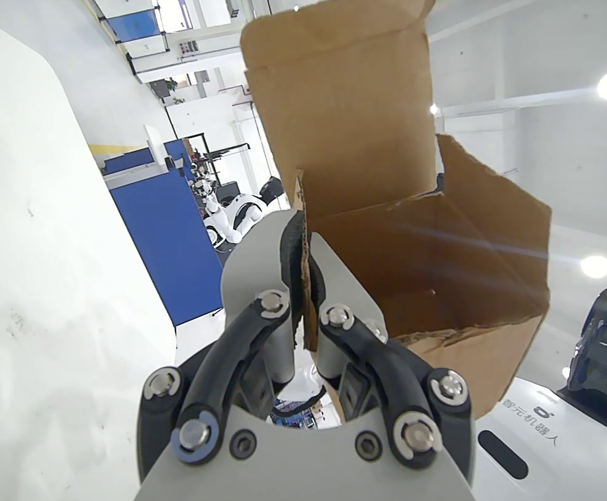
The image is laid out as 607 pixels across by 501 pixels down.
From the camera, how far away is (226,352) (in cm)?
7.7

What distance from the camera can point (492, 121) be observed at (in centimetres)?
402.4

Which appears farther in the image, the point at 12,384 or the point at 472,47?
the point at 472,47

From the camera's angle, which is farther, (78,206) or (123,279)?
(123,279)

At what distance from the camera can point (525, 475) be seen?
0.337 meters

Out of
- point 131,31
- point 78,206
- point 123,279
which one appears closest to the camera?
point 78,206

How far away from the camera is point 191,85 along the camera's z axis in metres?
6.428

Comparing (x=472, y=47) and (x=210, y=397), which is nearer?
(x=210, y=397)

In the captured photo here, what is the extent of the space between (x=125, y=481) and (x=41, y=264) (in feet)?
0.786

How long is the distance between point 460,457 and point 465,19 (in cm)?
534.9

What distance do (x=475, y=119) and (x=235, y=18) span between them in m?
5.310

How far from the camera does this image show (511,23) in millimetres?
3339

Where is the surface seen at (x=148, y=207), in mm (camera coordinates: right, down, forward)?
(-548, -151, 1034)

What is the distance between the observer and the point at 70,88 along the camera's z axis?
2.430m

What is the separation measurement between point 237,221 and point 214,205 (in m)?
0.262

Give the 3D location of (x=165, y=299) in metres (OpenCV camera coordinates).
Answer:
(-0.548, 0.196, 1.181)

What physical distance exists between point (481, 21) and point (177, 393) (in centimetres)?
519.1

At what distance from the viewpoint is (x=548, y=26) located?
305.6cm

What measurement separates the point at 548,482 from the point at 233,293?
45.5cm

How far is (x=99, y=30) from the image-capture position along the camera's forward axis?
405.6 cm

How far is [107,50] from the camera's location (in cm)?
425.1

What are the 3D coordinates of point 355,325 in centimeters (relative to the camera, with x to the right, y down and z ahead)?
(1.5, 2.1, 8.6)

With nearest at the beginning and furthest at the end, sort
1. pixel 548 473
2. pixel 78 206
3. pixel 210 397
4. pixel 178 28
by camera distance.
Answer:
pixel 210 397, pixel 548 473, pixel 78 206, pixel 178 28
